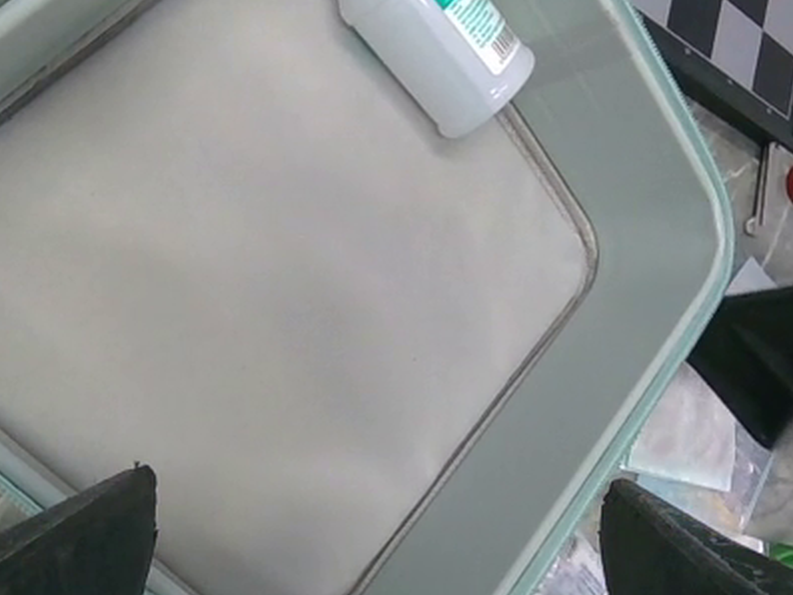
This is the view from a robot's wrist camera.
**What distance separates the white bottle at (420, 4) from the camera?**
Close to 27.6 cm.

**How far is the white bottle at (420, 4) displaced sideways from the gripper fingers?**
Approximately 0.8 cm to the right.

